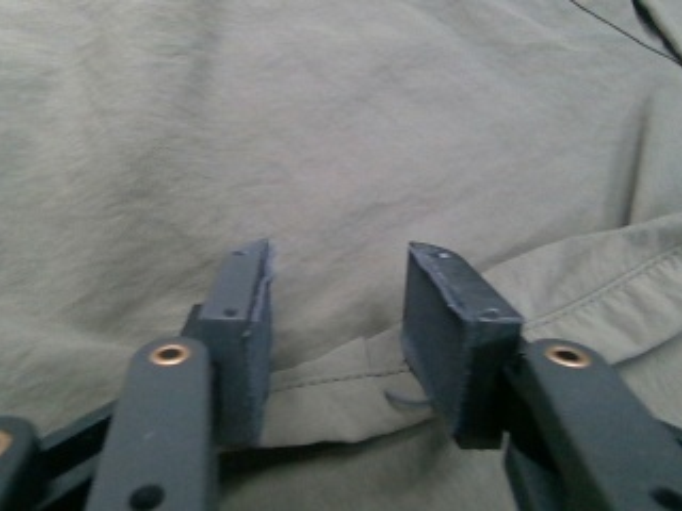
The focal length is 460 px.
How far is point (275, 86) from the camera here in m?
0.150

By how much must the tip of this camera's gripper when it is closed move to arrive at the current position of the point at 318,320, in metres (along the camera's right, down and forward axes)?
(-0.005, 0.009, 0.001)

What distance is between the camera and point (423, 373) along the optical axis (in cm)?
9.1

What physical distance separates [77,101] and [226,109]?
4.5 cm

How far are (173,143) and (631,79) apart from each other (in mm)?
169

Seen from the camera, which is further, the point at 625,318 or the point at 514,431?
the point at 625,318

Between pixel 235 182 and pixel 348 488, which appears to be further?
pixel 235 182

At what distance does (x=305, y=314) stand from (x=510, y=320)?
2.16 inches

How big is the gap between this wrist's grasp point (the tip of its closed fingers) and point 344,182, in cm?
3.7

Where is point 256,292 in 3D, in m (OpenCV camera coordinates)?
(-0.015, 0.007, 0.082)

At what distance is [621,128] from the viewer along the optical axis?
16.9 centimetres

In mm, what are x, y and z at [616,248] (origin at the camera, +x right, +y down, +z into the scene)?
(70, -2, 125)

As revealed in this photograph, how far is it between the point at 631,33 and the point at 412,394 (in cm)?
18.8

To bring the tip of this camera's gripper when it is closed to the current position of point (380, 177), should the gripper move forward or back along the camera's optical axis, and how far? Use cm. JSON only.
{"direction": "forward", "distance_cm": 2.6}

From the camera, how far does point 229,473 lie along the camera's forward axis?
0.272 feet

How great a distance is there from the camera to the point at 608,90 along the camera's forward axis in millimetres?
178

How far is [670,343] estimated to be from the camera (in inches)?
4.65

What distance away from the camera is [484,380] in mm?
75

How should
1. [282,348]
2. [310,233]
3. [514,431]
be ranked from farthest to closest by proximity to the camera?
[310,233] > [282,348] > [514,431]

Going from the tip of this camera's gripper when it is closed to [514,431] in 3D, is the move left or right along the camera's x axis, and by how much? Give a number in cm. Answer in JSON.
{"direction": "right", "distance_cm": 2.7}

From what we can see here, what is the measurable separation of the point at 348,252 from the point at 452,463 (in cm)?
5.7

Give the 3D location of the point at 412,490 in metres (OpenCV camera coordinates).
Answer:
(0.013, 0.044, 0.088)

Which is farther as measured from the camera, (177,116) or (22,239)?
(177,116)

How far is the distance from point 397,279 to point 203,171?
0.062 metres

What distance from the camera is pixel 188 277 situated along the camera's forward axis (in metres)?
0.113

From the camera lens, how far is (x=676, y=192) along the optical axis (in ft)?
0.520

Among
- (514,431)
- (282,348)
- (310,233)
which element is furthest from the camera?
(310,233)
